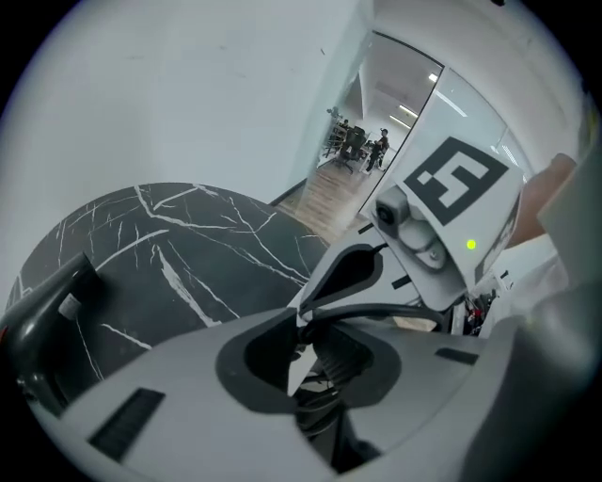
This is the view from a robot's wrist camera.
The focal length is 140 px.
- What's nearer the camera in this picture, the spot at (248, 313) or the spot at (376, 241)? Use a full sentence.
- From the camera's viewpoint, the closer of the spot at (248, 313) and the spot at (376, 241) is the spot at (376, 241).
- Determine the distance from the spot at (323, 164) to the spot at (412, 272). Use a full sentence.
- A string stretched from the spot at (323, 164) to the spot at (412, 272) would measure 345.9 cm.
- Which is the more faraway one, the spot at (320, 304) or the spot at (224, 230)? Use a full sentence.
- Between the spot at (320, 304) and the spot at (224, 230), the greater distance from the camera belongs to the spot at (224, 230).
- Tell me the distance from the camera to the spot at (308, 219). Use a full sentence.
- The estimated depth of the spot at (308, 219) from the camera is 152.9 cm.
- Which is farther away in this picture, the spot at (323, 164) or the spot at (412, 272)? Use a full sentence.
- Of the spot at (323, 164) and the spot at (412, 272), the one farther from the camera is the spot at (323, 164).
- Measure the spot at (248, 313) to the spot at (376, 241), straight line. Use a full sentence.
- Measured in 3D, the distance from the spot at (248, 313) to the spot at (376, 241) is 15.4 cm.
